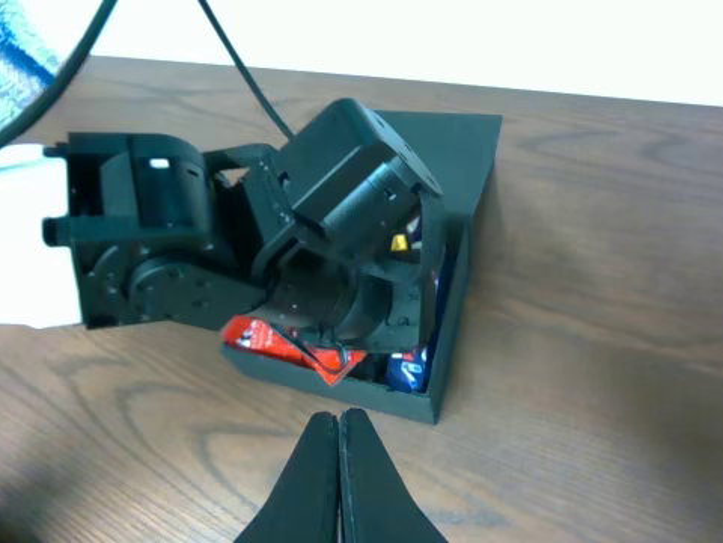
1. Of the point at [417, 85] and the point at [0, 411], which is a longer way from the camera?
The point at [417, 85]
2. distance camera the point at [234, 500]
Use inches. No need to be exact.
18 inches
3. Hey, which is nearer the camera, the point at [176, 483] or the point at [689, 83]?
The point at [176, 483]
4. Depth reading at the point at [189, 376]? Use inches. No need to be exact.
21 inches
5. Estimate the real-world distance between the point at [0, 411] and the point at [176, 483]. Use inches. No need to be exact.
10 inches
